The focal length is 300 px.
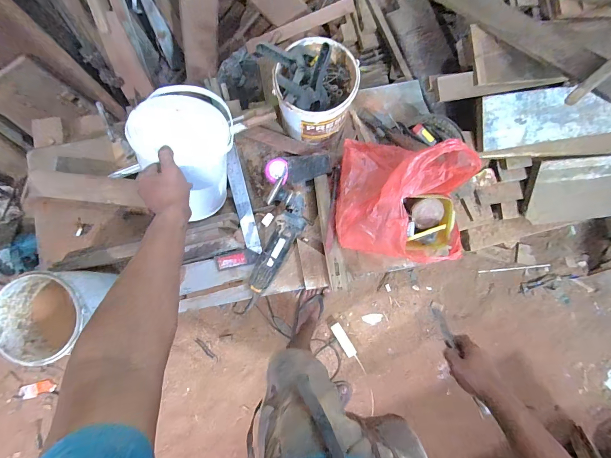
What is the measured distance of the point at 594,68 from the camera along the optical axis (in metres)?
0.609

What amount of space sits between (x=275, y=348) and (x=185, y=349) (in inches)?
14.82

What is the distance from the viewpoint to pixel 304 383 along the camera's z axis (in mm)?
564

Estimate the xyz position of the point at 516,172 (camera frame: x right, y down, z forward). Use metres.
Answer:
(0.613, -0.166, 0.878)

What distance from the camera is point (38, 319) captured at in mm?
686

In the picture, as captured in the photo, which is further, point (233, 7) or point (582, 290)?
point (582, 290)

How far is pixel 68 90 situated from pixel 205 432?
4.580 feet

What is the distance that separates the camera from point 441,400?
4.501 feet

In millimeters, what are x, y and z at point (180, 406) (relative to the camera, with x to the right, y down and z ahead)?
(-515, 732, 1250)

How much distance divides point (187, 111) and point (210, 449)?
1.315 m

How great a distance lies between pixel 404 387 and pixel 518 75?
129.2 cm

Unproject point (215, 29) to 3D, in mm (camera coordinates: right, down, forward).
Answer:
(-285, -634, 961)

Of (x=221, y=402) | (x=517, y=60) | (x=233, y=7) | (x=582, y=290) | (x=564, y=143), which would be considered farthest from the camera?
(x=582, y=290)

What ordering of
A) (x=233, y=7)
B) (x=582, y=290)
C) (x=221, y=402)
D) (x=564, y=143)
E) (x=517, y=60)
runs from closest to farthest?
(x=517, y=60)
(x=564, y=143)
(x=233, y=7)
(x=221, y=402)
(x=582, y=290)

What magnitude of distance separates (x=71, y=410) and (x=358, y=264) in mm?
629

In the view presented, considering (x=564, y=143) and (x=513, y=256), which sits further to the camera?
(x=513, y=256)

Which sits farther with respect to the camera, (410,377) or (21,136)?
(410,377)

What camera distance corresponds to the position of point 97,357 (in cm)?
28.9

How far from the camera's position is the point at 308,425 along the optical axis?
49.3cm

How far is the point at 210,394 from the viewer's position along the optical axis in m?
1.276

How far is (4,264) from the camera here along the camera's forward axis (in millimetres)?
1154

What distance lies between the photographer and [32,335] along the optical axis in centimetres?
67.5

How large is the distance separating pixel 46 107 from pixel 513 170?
5.002ft
